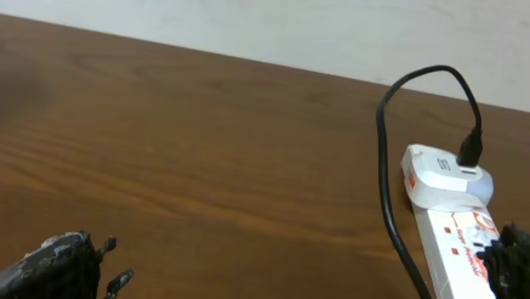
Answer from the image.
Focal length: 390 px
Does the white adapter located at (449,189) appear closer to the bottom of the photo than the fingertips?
no
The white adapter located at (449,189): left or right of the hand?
right
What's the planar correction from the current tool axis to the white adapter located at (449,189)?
141 mm right / 123 mm down
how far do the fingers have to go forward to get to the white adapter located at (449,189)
219 mm
